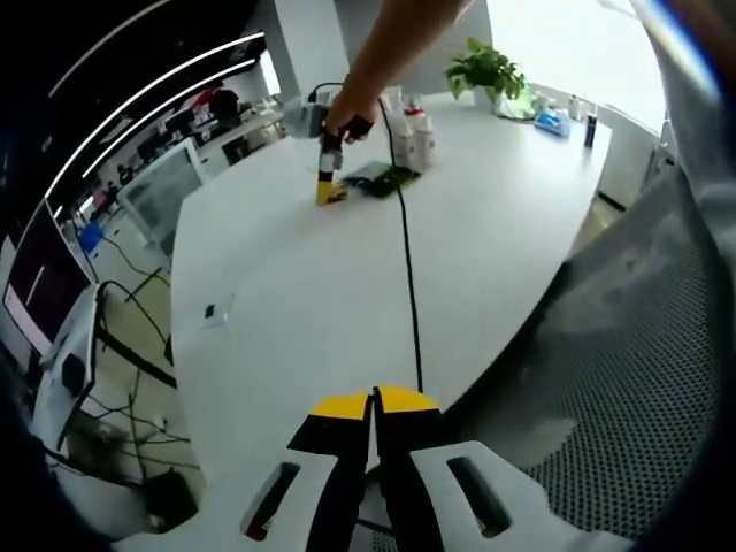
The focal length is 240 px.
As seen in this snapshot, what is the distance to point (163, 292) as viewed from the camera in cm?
158.3

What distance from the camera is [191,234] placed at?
1.722 ft

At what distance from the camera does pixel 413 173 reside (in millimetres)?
461

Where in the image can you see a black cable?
[408, 266]

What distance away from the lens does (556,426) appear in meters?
0.148

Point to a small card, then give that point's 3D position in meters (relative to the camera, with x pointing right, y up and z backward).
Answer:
(214, 309), at (-0.247, -0.053, -0.323)

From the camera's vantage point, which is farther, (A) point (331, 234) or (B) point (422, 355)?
(A) point (331, 234)

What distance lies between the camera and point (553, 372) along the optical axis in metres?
0.184

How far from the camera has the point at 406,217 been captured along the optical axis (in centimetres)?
37.8

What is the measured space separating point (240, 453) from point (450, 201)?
1.531ft

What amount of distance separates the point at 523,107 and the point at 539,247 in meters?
1.057

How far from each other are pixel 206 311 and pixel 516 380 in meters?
0.431

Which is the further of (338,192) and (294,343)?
(338,192)

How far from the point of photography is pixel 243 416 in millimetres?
211

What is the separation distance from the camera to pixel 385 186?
0.441 metres

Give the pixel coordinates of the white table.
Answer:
(495, 242)

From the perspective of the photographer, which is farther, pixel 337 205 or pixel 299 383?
pixel 337 205

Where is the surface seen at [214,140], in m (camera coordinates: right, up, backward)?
(-2.023, 1.729, -2.291)

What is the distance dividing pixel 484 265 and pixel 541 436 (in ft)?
0.708

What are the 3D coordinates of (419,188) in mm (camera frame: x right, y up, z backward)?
(87, 164, -431)
